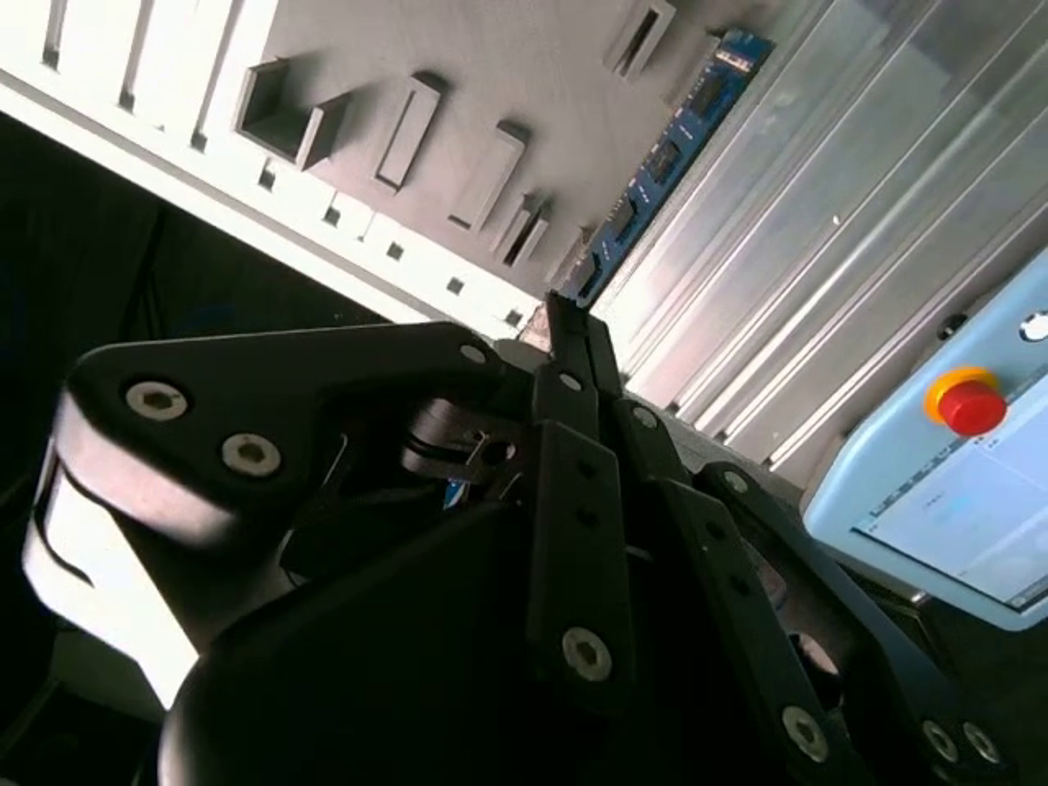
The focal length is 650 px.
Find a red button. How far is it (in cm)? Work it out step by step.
Position in the image: (973, 408)
Edges: (951, 388), (992, 428)
Apparent span = √((992 - 951)² + (428 - 388)²) = 57 px
True span ≈ 2.9 cm
Distance from the camera = focal length · true span / apparent span = 650 · 2.9 / 57 = 33.1 cm
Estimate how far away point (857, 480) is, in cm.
38.5
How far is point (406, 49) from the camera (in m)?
0.313
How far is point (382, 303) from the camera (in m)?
0.391
